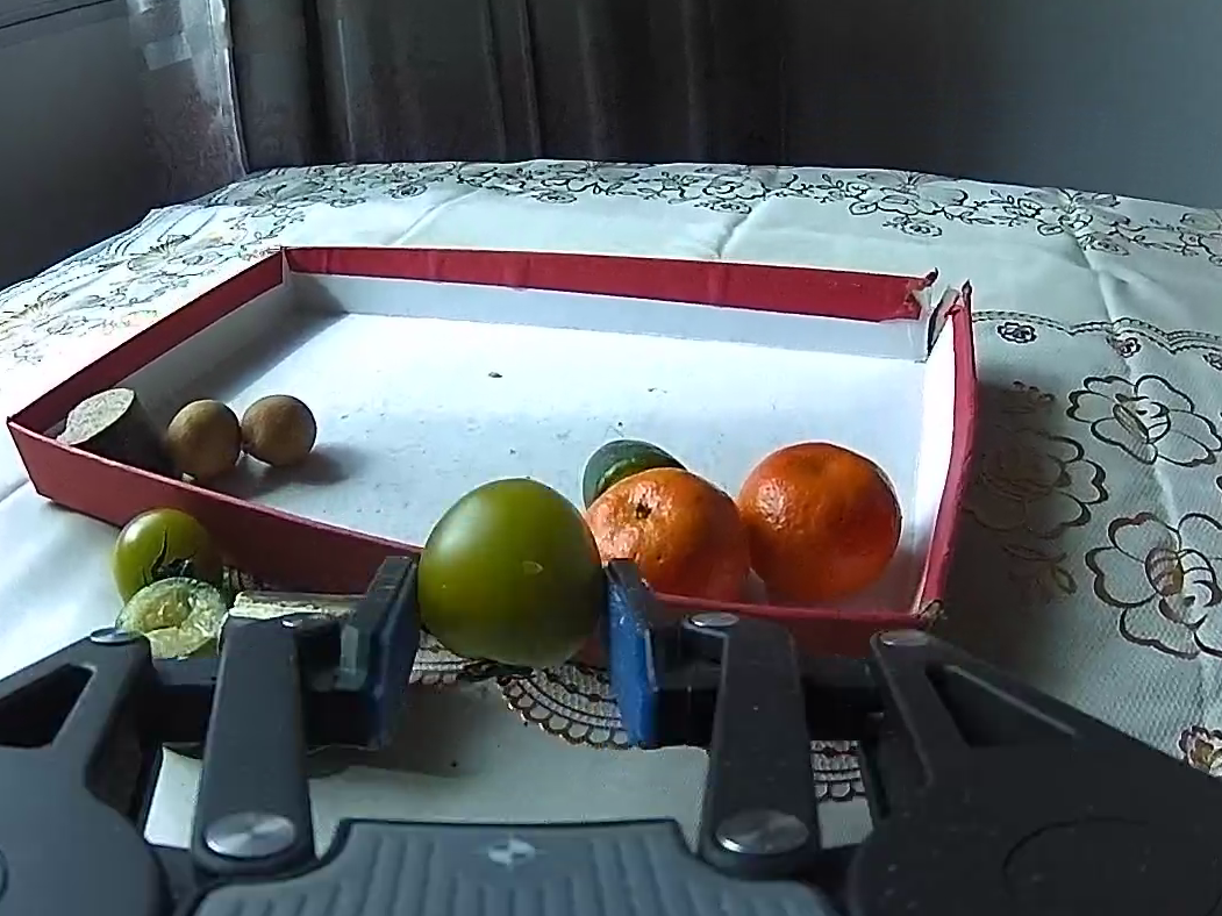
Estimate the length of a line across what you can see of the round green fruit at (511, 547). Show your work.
True size ~ 2.9 cm
Edge pixels: (511, 479), (511, 664)
Size in the image = 664 - 479 = 185 px
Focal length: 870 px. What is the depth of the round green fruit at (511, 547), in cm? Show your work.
Depth = focal length * true size / size in the image = 870 * 2.9 / 185 = 13.6 cm
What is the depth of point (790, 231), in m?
0.472
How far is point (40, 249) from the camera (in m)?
0.862
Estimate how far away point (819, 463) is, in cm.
21.6
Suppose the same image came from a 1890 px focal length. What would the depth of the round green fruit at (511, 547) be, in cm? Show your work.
Depth = focal length * true size / size in the image = 1890 * 2.9 / 185 = 29.6 cm
